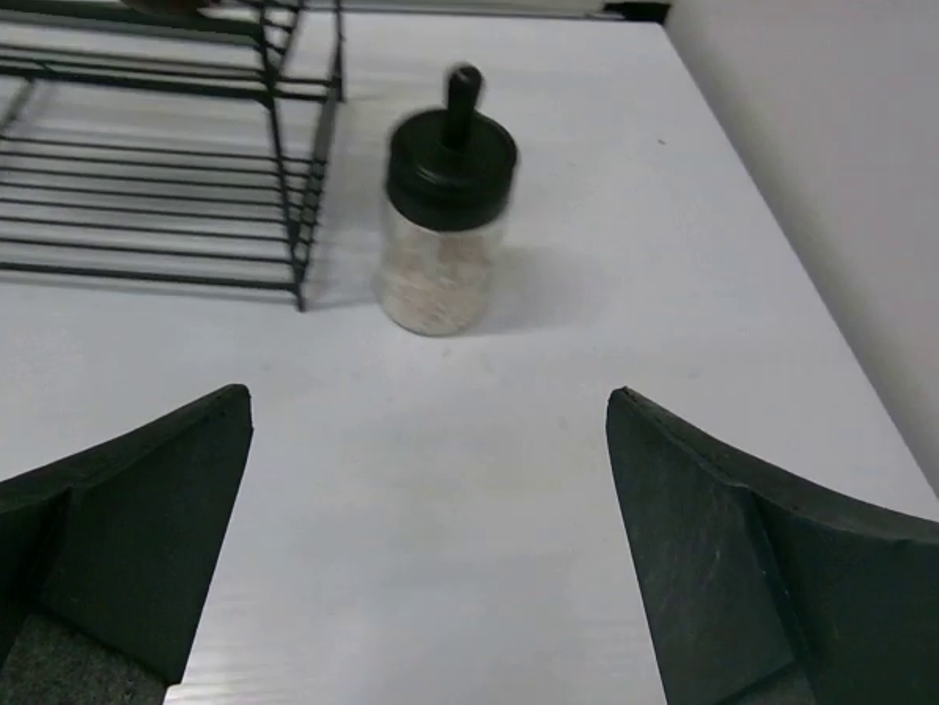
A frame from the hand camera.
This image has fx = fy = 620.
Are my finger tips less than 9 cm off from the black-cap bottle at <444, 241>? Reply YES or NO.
NO
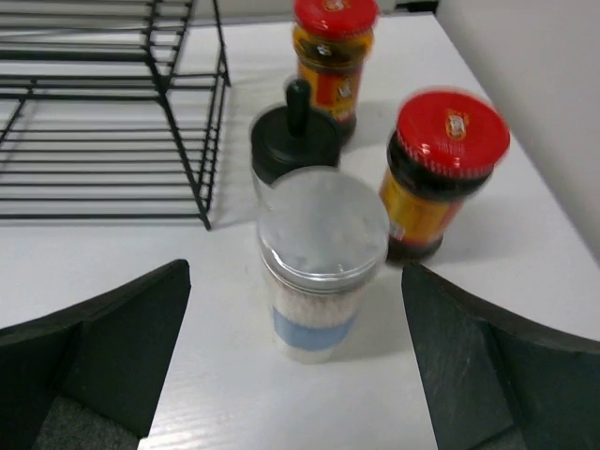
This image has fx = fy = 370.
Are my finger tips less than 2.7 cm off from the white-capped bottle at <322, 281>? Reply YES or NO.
YES
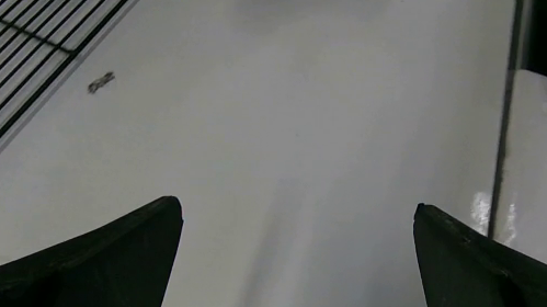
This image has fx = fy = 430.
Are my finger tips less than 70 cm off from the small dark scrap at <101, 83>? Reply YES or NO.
YES
